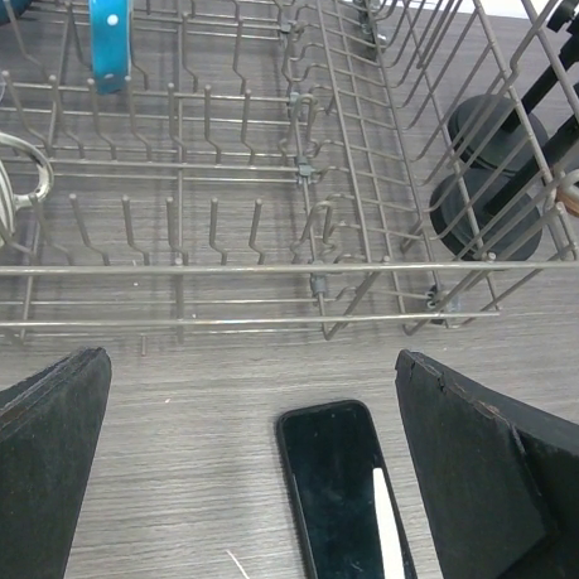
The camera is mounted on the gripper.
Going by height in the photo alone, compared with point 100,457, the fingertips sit higher.
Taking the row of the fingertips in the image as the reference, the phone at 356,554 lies below it.
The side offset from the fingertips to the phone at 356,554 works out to 2.7 inches right.
